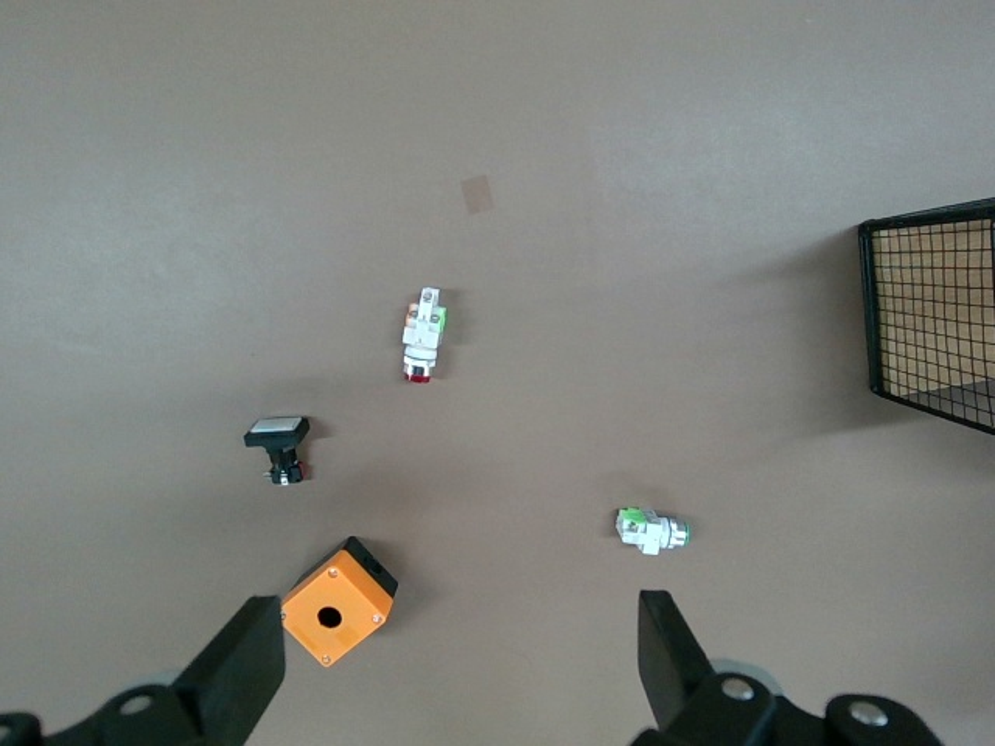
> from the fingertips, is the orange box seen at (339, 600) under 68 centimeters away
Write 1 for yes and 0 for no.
1
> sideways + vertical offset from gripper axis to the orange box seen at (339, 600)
left 13.3 centimeters, down 16.3 centimeters
